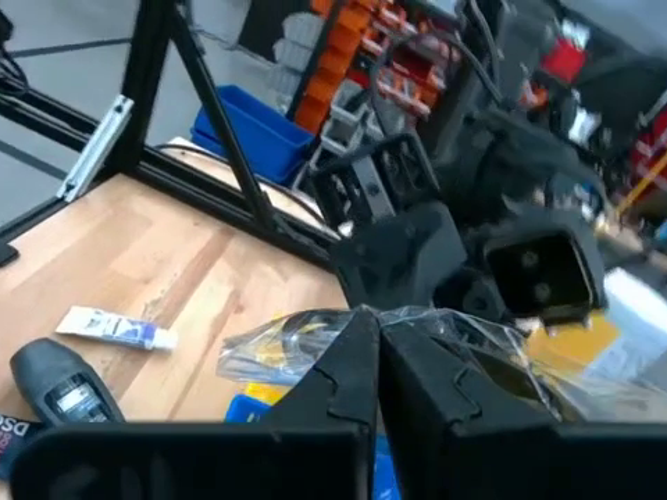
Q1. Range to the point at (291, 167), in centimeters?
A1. About 229.8 centimeters from the camera.

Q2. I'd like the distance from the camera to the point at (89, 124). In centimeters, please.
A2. The camera is 65.4 centimeters from the point at (89, 124).

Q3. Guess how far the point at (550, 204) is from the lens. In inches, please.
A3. Somewhere near 10.7 inches.

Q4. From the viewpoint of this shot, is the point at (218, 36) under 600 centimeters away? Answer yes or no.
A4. yes

